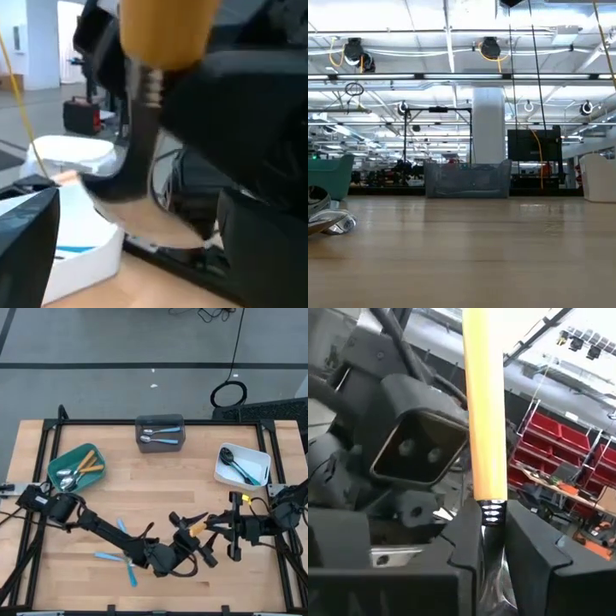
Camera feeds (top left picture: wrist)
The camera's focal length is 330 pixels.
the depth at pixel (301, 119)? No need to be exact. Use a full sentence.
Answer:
Pixel (301, 119) lies at roughly 10 cm from the camera.
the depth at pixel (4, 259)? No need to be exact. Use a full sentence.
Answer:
Pixel (4, 259) lies at roughly 6 cm from the camera.
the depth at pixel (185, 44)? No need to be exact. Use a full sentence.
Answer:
Pixel (185, 44) lies at roughly 6 cm from the camera.
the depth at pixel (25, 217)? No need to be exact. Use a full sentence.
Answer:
Pixel (25, 217) lies at roughly 8 cm from the camera.
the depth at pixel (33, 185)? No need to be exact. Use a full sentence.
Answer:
Pixel (33, 185) lies at roughly 63 cm from the camera.
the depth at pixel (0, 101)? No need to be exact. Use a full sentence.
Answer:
Pixel (0, 101) lies at roughly 509 cm from the camera.
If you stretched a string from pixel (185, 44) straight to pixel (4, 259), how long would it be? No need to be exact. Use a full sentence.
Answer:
Going straight from pixel (185, 44) to pixel (4, 259) covers 5 cm.
